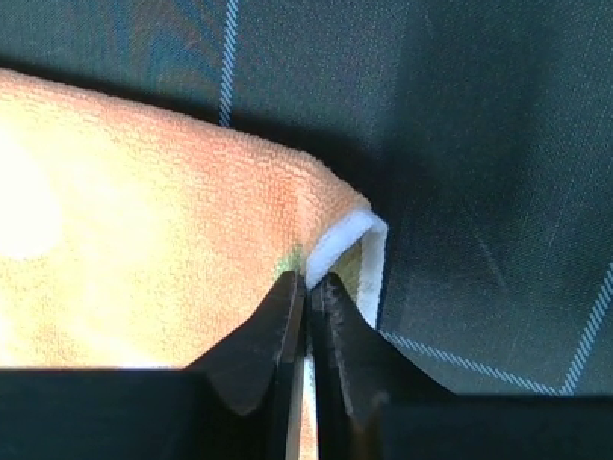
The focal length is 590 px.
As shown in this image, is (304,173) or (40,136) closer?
(304,173)

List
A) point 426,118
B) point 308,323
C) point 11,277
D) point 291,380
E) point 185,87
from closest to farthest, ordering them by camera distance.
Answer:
point 291,380 < point 308,323 < point 426,118 < point 185,87 < point 11,277

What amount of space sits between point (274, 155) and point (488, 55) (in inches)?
2.20

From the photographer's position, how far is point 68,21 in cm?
17.0

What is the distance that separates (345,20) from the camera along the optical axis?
0.456 feet

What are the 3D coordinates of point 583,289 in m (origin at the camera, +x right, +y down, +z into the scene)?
(0.067, 0.014, 0.141)

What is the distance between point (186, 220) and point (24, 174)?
0.057 metres

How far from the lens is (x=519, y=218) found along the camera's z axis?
0.461 ft

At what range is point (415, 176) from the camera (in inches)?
5.77

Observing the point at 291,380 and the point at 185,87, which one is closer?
the point at 291,380

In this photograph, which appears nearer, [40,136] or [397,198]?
[397,198]

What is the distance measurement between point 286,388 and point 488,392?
10.3 centimetres

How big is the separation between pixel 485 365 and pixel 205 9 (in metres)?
0.119

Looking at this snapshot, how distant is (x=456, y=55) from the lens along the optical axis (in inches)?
5.21

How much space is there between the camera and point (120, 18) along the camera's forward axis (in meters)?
0.163

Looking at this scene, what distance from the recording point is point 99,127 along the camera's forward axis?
163 millimetres

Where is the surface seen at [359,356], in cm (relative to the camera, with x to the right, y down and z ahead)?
(0.8, 1.9, 9.0)

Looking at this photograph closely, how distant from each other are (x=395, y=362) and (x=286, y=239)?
0.069 metres

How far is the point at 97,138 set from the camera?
16.4cm

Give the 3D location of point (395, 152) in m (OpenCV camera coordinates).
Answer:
(0.022, -0.019, 0.146)

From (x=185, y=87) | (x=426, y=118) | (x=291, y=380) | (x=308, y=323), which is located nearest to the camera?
(x=291, y=380)

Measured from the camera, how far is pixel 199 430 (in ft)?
0.120

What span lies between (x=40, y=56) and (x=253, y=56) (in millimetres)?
73
